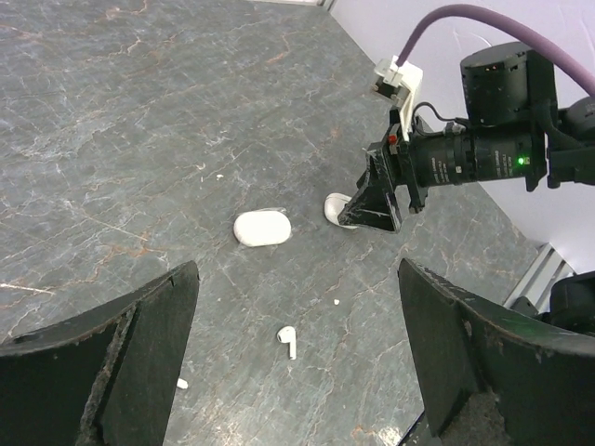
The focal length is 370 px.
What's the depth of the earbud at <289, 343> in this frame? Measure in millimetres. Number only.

366

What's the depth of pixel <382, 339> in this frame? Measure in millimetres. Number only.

421

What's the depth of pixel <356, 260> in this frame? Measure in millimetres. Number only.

466

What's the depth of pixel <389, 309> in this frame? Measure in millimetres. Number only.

448

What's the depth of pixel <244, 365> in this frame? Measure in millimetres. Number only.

337

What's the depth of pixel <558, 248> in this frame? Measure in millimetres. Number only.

710

